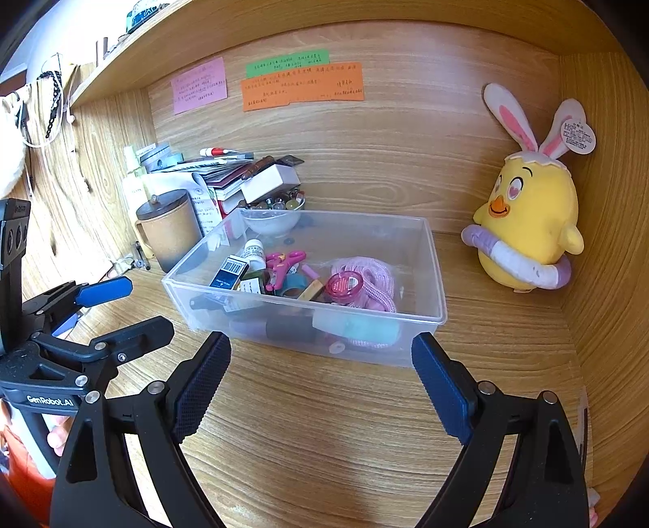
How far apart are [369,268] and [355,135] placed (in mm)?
216

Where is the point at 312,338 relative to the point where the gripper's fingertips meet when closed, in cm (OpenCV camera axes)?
(-0.8, 2.4, 8.5)

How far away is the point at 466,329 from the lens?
0.234 meters

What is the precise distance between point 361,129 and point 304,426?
38.7 cm

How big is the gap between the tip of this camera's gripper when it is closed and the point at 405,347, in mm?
97

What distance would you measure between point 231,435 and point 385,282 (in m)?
0.217

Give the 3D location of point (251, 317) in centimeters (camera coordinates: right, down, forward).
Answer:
(-6.1, 4.3, 21.6)

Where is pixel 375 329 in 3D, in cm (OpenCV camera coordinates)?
(4.2, 4.6, 18.5)

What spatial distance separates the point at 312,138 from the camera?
0.370 meters

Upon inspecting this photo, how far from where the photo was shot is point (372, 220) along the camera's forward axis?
0.297 m

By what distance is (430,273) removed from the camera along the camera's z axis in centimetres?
21.8

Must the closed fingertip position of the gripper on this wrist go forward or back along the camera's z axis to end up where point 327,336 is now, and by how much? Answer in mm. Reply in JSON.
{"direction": "forward", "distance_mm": 77}

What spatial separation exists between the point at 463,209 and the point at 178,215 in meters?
0.444

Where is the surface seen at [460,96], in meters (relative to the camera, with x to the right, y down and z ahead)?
(0.201, -0.247, 0.253)

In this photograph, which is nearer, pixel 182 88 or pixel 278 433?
pixel 278 433

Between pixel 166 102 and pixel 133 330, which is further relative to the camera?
pixel 166 102

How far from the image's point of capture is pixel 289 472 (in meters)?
0.143

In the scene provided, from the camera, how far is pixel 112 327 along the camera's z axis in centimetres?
27.0

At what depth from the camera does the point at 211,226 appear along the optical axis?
398 mm

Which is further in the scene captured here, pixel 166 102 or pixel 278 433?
pixel 166 102

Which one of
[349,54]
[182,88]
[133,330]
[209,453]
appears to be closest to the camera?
[133,330]

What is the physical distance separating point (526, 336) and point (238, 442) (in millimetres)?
314

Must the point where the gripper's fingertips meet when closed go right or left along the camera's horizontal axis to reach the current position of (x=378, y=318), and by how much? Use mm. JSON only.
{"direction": "right", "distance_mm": 41}

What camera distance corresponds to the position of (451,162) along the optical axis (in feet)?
1.051

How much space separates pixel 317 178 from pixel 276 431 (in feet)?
1.227

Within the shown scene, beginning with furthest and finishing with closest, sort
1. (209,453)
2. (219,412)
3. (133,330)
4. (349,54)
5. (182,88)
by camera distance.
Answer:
(182,88)
(349,54)
(219,412)
(209,453)
(133,330)

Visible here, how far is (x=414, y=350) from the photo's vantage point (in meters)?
0.107
